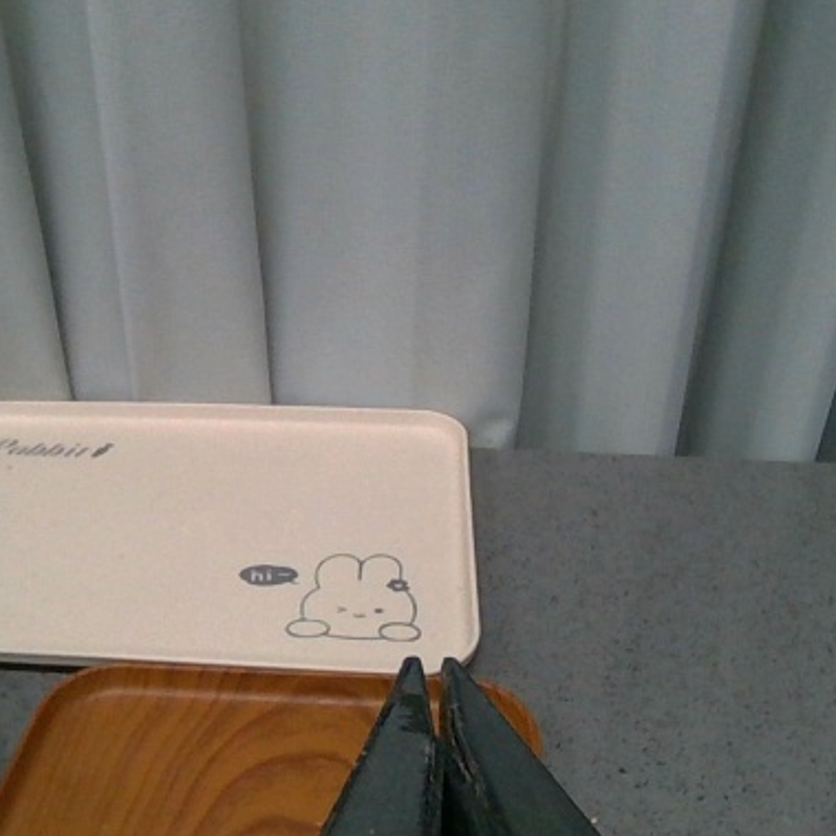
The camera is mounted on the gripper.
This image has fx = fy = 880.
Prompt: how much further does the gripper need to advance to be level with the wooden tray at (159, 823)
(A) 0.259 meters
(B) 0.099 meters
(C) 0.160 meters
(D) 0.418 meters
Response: C

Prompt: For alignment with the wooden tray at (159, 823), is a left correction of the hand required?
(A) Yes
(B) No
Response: A

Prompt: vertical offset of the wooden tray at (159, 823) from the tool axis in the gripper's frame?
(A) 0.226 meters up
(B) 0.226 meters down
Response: B

